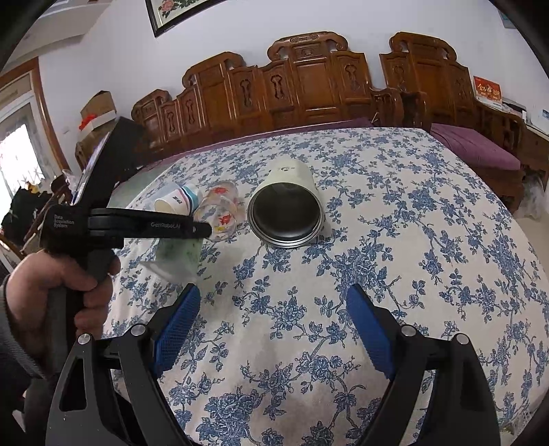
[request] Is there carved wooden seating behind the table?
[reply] Yes, there is carved wooden seating behind the table.
[request] What depth would a depth sensor at the camera report for the spot at (280,92)?
[reply] 1.163 m.
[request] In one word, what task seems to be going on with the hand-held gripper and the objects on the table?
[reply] Grasping
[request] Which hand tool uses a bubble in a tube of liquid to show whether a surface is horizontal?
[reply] A spirit level
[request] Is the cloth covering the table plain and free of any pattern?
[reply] No, it's patterned.
